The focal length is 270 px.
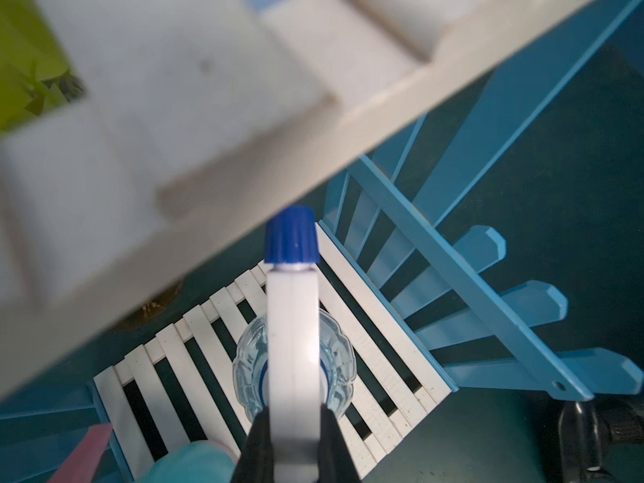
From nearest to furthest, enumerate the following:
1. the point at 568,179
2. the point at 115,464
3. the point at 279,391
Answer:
1. the point at 279,391
2. the point at 115,464
3. the point at 568,179

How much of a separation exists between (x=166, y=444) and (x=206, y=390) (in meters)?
0.052

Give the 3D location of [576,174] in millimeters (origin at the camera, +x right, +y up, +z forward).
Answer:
(319, 79, 372)

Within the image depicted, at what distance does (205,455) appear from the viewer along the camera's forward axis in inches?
7.62

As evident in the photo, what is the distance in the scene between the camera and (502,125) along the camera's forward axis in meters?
0.110

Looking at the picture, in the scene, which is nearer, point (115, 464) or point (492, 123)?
point (492, 123)

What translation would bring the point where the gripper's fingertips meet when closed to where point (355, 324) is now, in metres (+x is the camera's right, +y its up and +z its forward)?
(0.040, -0.025, 0.178)

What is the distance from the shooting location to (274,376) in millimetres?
69

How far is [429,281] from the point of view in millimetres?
206

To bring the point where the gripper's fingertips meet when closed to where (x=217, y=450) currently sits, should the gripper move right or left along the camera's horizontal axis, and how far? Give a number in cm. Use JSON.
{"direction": "left", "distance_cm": 7.7}

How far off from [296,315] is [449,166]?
0.113 metres

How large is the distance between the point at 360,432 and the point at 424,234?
18.5cm

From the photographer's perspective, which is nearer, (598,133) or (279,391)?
(279,391)

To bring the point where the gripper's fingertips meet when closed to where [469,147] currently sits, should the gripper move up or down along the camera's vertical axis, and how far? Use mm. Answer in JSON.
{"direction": "up", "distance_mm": 92}

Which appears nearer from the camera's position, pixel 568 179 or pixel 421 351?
pixel 421 351

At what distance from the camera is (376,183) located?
0.185 m

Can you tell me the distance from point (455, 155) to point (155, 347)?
0.289m

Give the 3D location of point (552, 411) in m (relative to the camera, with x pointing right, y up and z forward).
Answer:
(0.219, -0.152, 0.272)

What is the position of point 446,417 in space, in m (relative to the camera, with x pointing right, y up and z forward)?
(0.117, -0.157, 0.261)

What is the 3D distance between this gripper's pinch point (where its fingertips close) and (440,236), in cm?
12.1

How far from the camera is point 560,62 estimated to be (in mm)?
86

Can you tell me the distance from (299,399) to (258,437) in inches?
0.62

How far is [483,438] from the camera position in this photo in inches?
10.17

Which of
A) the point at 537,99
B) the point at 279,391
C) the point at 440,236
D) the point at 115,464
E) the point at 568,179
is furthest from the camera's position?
the point at 568,179

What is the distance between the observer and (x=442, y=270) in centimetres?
17.6

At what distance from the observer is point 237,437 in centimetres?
23.4

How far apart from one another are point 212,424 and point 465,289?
235 millimetres
